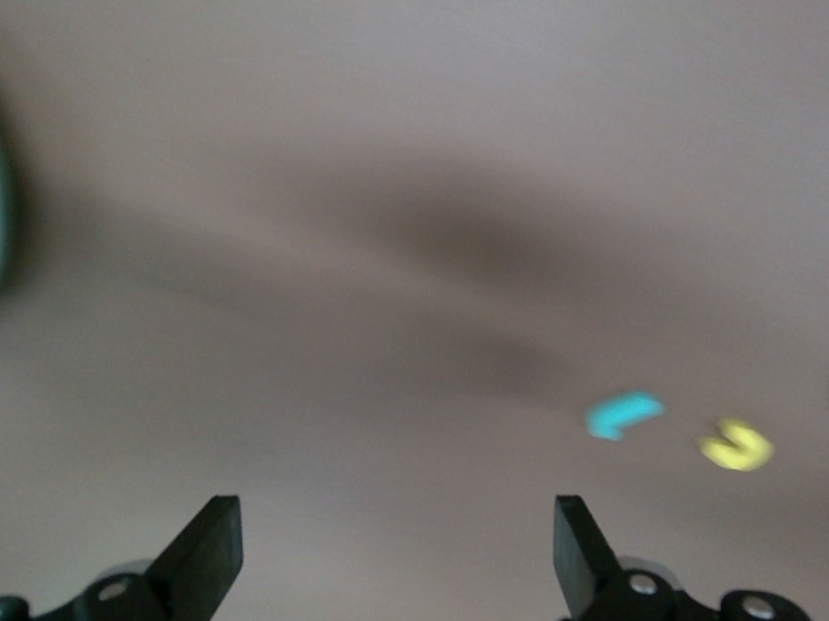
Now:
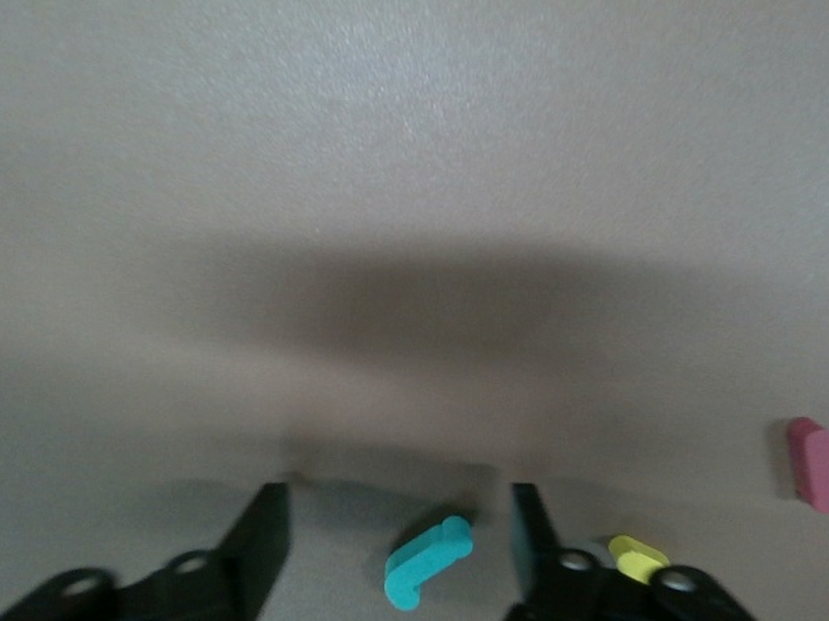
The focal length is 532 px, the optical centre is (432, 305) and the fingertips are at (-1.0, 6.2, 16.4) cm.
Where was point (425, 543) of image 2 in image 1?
[627, 401]
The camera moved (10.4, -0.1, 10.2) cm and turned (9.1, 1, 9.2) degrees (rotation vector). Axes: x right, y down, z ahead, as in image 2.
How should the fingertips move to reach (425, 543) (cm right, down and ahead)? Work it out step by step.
In image 1: (627, 401)
Lens distortion: small
Without the rotation = (627, 401) rotated by (-9.1, -1, -9.2) degrees = (644, 457)
Disparity in x = 644 − 425 = 219 px
Pixels from centre = 644 − 432 = 212 px
Depth = (focal length × move right − pixels from centre × move ahead) ÷ disparity = (532 × 10.4 − 212 × 10.2) ÷ 219 = (5532.8 − 2162.4) ÷ 219 = 3370.4 ÷ 219 = 15.4 cm
Right of the camera = (x − centre x) × depth ÷ focal length = (425 − 432) × 15.4 ÷ 532 = -0.2 cm
Down from the camera = (y − centre y) × depth ÷ focal length = (543 − 305) × 15.4 ÷ 532 = 6.9 cm
From the fingertips = (right, down, depth) − fingertips = (-0.2, 6.9, 15.4) − (-1.0, 6.2, 16.4) = (0.8, 0.7, -1.0) cm
Would closing now pinch that exact spot? yes
